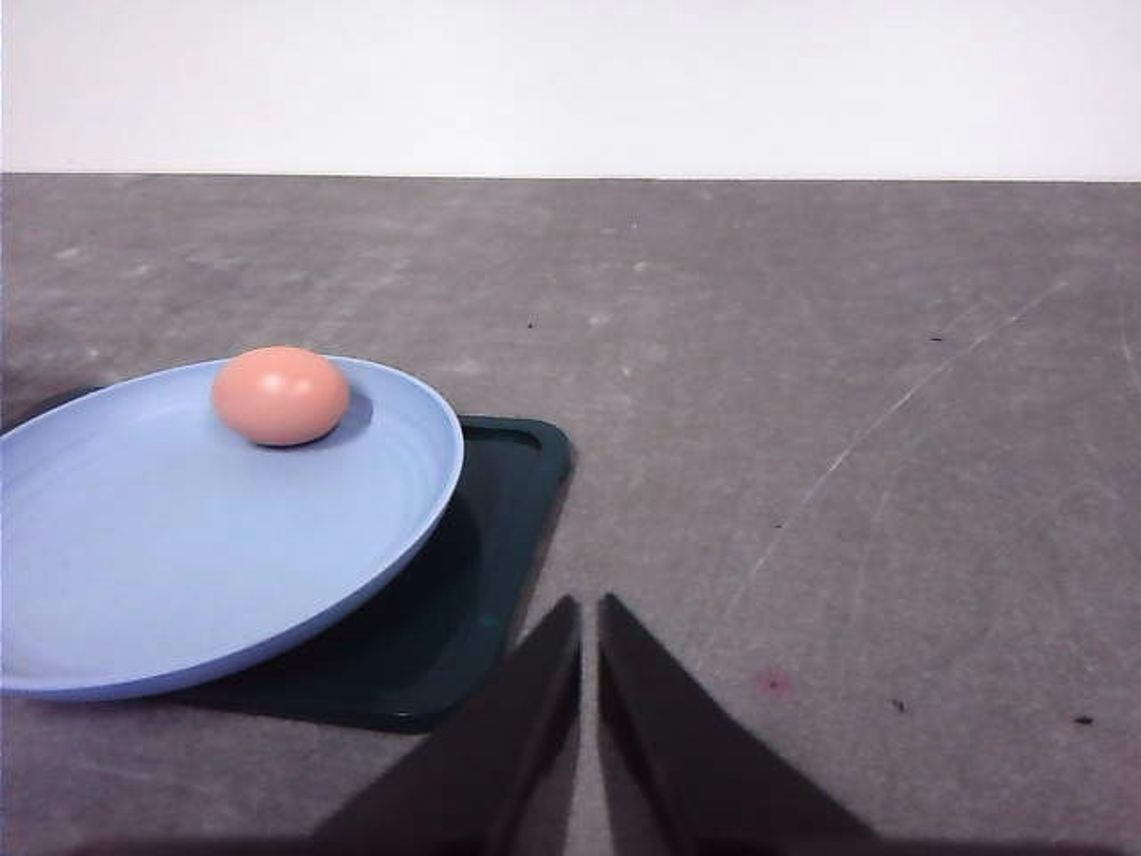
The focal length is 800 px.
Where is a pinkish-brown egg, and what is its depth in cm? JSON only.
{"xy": [282, 396], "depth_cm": 33.6}
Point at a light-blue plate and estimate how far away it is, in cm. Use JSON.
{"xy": [180, 551], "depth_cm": 30.6}
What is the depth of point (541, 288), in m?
0.525
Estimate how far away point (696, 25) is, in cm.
64.8
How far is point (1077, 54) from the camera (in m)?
0.618
